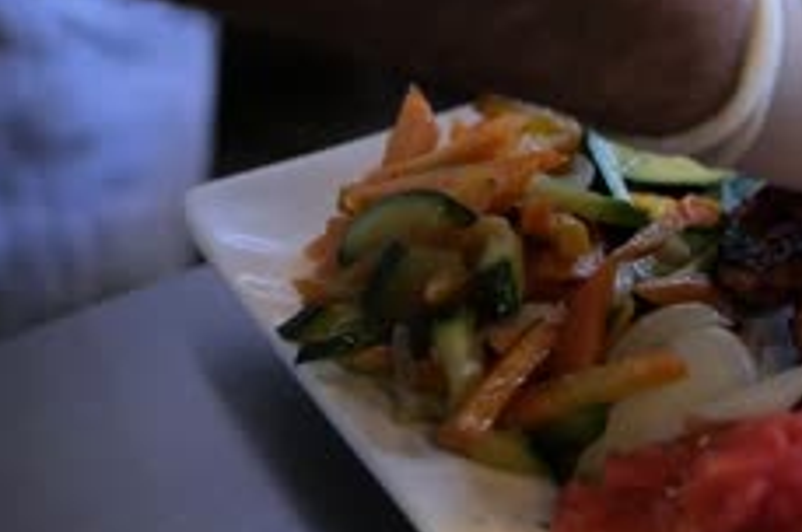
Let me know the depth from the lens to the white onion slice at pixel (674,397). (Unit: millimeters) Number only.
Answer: 760
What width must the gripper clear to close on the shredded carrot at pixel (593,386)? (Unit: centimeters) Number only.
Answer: 1
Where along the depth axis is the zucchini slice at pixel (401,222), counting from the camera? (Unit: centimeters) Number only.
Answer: 79
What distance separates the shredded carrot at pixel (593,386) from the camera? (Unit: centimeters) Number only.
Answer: 76
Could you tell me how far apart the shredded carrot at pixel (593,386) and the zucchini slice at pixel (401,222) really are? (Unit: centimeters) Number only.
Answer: 7
